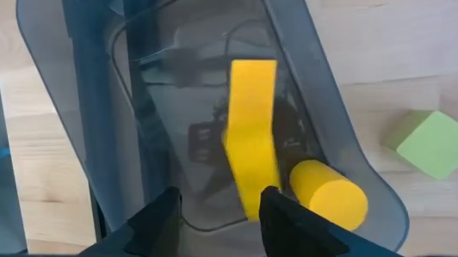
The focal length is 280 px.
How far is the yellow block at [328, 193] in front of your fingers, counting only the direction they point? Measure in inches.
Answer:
1.3 inches.
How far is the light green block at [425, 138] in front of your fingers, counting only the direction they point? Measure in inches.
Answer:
2.2 inches.
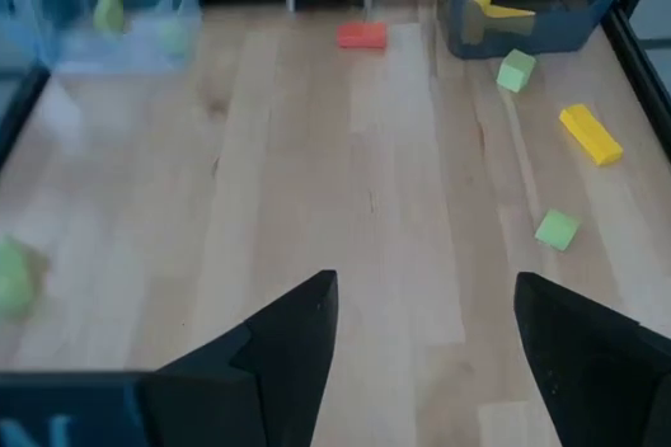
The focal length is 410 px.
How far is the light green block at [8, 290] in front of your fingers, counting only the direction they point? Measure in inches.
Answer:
8.6 inches.
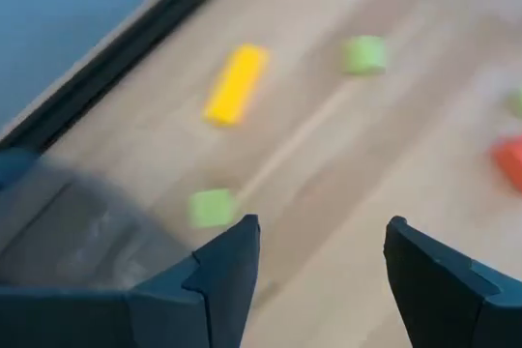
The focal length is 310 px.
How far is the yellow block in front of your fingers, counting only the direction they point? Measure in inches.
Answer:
8.1 inches.
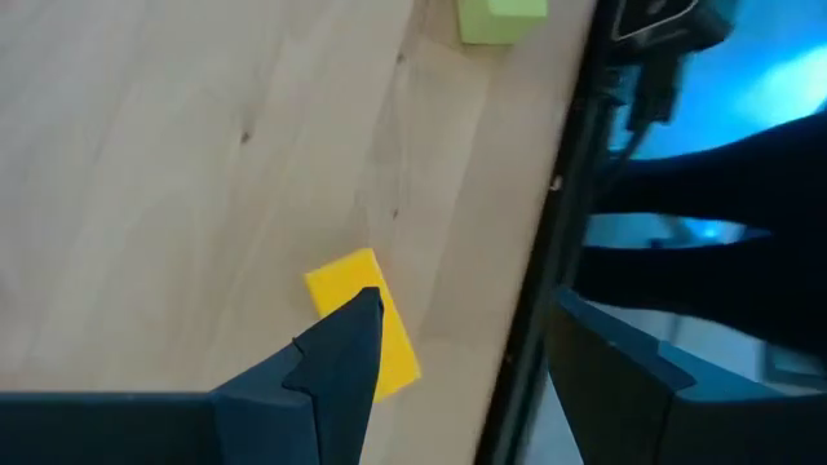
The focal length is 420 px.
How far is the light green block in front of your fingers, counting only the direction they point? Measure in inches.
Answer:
4.2 inches.
